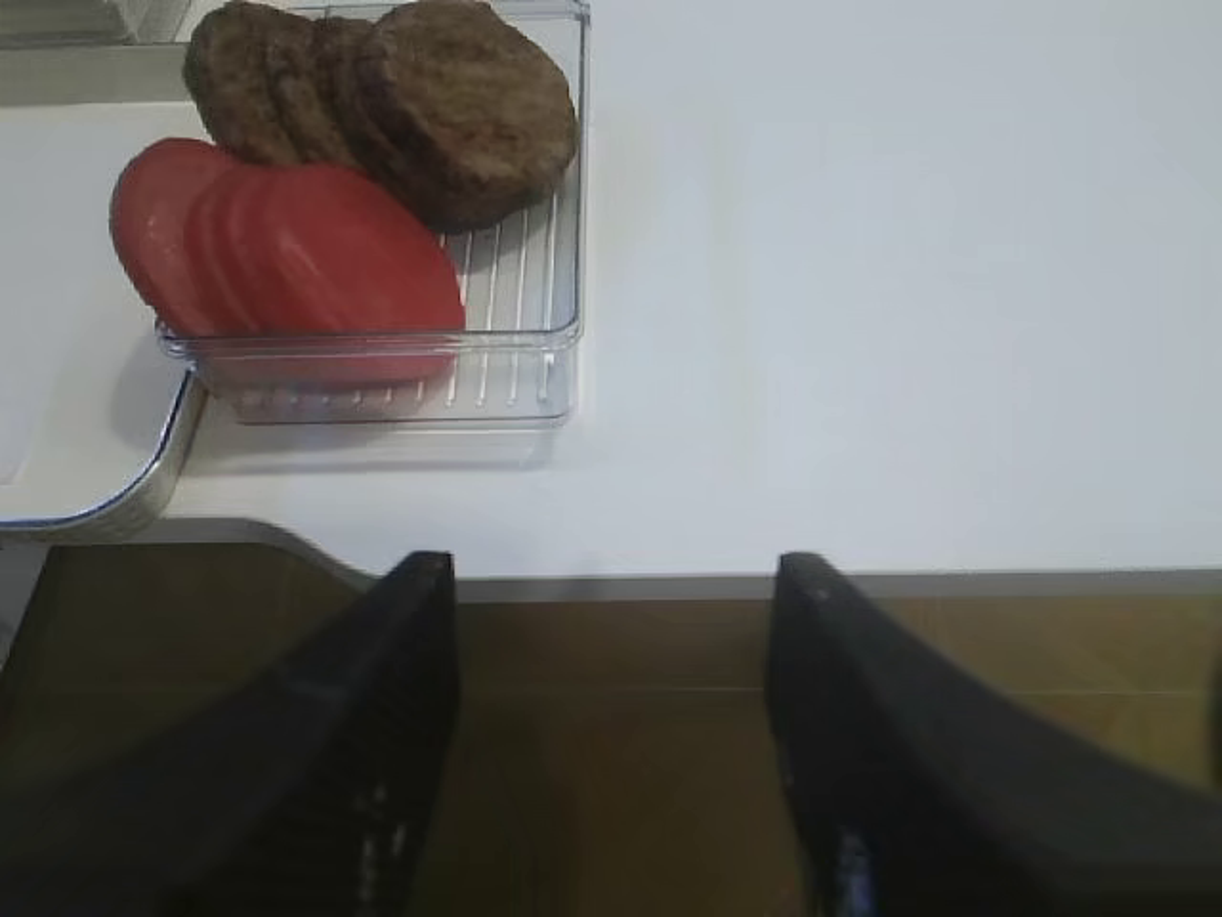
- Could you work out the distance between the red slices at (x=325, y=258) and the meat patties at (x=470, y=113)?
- 9.6 centimetres
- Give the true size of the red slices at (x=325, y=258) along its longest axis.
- 10.8 centimetres
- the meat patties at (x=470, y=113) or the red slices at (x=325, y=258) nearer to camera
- the red slices
